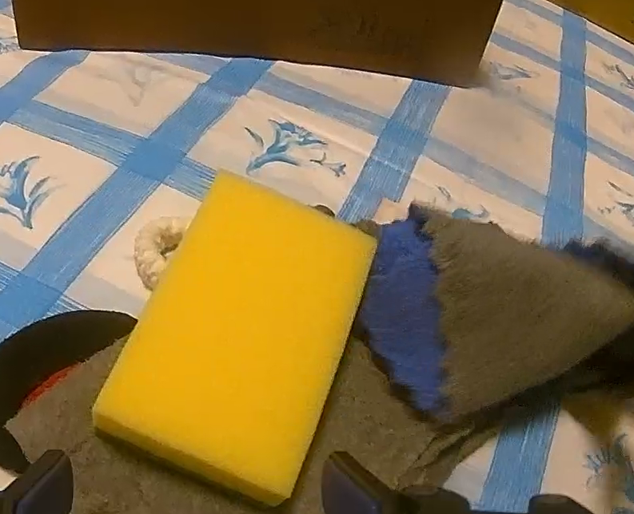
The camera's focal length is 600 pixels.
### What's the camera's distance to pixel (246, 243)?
0.219 meters

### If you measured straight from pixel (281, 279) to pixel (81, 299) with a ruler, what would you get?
0.102 meters

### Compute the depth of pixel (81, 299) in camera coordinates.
0.256 meters

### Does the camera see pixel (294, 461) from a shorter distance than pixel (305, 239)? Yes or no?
Yes

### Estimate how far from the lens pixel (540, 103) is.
0.457 meters

